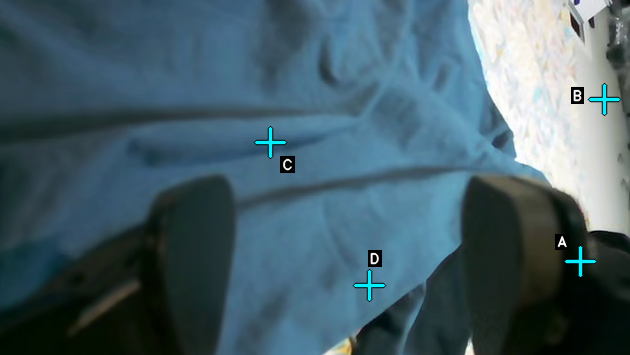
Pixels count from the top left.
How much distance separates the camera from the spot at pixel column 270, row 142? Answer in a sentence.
Its depth is about 237 millimeters.
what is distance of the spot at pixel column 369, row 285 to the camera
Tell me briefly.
Depth: 253 millimeters.
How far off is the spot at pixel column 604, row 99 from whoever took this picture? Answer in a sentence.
I'd say 1105 millimeters.
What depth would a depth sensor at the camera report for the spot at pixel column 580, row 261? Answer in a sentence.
That's 71 millimeters.
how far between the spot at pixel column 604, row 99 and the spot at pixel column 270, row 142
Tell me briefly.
Approximately 1138 millimeters.
